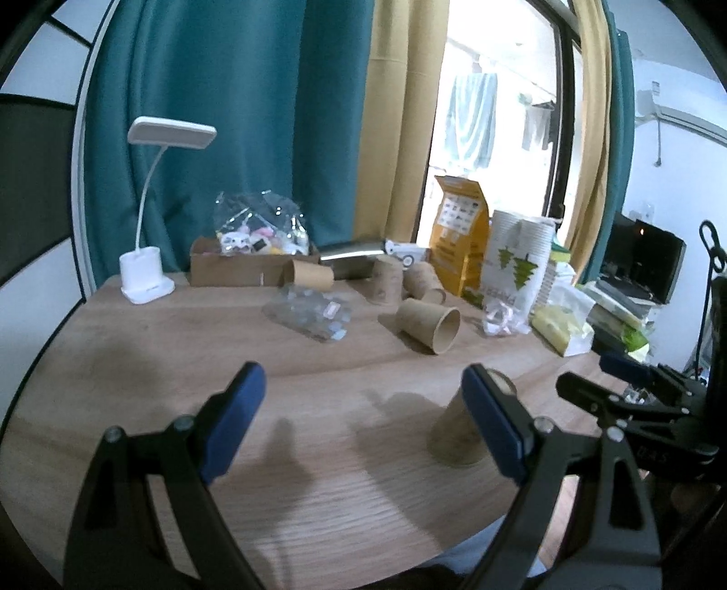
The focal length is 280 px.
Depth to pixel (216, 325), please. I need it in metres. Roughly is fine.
0.38
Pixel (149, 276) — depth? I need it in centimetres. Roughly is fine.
41
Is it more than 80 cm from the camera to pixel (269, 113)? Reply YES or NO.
NO
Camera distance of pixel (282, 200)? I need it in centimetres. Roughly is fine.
55
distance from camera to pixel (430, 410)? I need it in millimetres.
297
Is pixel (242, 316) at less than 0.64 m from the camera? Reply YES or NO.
YES
